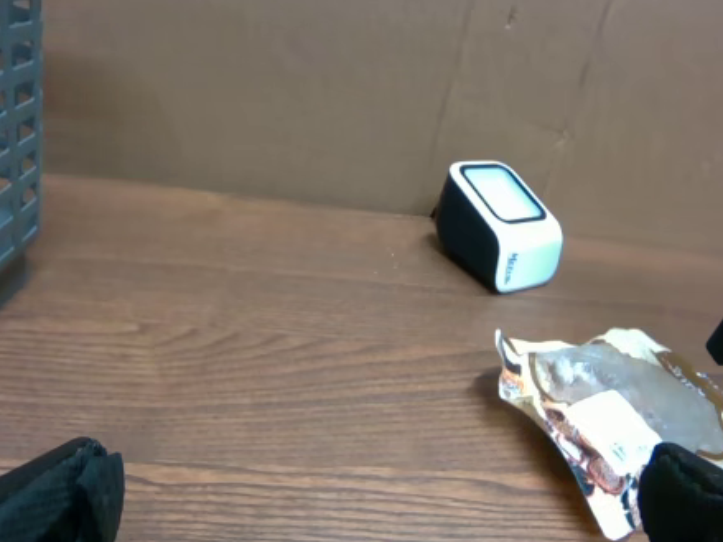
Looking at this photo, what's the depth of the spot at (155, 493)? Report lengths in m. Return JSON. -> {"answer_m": 0.269}
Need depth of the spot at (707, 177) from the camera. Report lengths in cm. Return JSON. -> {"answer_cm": 65.0}
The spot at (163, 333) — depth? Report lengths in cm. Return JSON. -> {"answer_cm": 37.9}
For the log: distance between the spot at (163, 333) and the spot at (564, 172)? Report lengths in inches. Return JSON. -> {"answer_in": 19.1}
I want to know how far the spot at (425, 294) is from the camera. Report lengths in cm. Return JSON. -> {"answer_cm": 48.8}
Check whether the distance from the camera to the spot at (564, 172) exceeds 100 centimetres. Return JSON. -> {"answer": false}
